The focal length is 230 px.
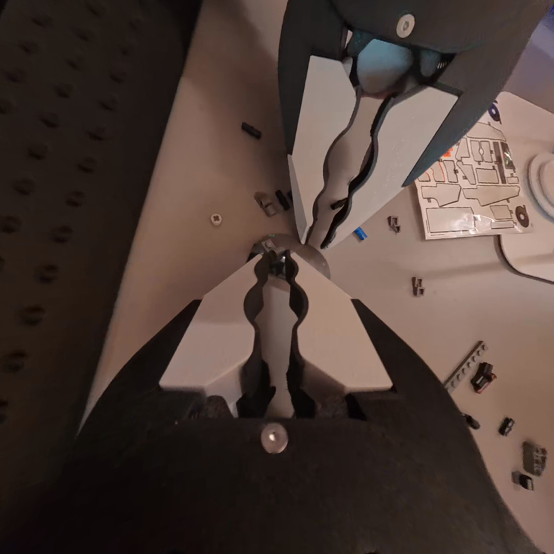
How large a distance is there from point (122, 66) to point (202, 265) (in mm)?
137

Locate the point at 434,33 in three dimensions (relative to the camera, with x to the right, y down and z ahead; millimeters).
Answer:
(58, -90, 86)

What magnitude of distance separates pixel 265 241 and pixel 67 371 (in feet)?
0.439

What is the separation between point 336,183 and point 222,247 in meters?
0.114

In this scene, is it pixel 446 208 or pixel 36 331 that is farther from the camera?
pixel 446 208

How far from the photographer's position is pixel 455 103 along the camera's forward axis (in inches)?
3.93

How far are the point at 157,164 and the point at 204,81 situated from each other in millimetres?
83

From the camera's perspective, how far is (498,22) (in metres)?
0.081

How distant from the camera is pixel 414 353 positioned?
0.240 feet

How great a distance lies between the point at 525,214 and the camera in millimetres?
250

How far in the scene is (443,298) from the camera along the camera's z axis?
0.209 meters

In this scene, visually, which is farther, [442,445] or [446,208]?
[446,208]

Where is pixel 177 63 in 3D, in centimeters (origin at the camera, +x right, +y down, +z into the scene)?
(-7.4, -15.9, 17.3)

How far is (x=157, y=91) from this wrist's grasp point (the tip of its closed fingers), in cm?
14.0

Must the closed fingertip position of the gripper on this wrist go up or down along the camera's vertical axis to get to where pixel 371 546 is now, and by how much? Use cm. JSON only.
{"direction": "down", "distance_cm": 5.8}

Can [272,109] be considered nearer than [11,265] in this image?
No

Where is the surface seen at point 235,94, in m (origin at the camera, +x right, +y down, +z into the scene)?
(-0.034, -0.149, 0.191)

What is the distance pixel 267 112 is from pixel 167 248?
0.464 feet

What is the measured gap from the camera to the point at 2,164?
0.404 ft

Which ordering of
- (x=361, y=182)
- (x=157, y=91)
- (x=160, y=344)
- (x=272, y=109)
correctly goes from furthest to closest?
(x=272, y=109) > (x=157, y=91) > (x=361, y=182) > (x=160, y=344)

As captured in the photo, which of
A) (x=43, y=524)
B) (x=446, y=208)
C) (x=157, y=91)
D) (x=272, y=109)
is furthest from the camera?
(x=446, y=208)

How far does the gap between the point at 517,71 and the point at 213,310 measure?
0.485 m

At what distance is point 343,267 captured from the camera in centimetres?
18.9

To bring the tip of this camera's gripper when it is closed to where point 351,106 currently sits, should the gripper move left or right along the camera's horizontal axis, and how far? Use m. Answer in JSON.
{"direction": "right", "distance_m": 0.034}

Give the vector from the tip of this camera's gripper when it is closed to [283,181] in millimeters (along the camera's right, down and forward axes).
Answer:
(5, -63, 36)

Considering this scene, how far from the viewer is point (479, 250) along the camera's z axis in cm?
23.1

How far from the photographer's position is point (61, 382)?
0.385ft
